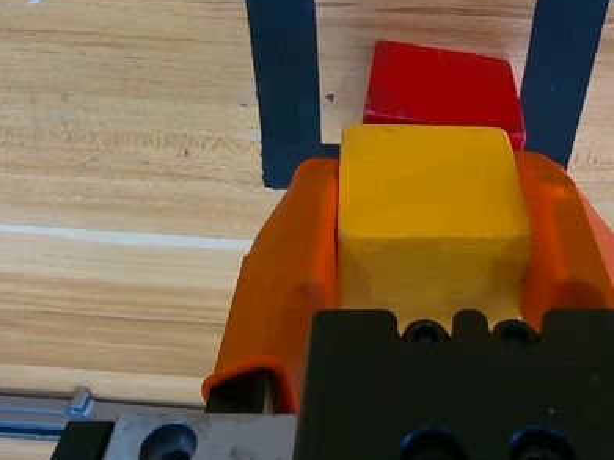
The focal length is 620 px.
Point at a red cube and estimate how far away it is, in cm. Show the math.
Pixel: (420, 85)
Edge pixels: (371, 79), (519, 106)
Apparent size = √((519 − 371)² + (106 − 79)²) = 150 px
Actual size ≈ 4.0 cm
Depth = focal length × actual size / apparent size = 620 × 4.0 / 150 = 16.5 cm
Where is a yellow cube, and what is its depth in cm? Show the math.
Pixel: (434, 222)
Edge pixels: (338, 226), (529, 226)
Apparent size = 529 − 338 = 191 px
Actual size ≈ 3.8 cm
Depth = focal length × actual size / apparent size = 620 × 3.8 / 191 = 12.3 cm
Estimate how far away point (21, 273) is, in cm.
24.8
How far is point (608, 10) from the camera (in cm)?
17.1
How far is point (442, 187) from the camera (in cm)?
12.8
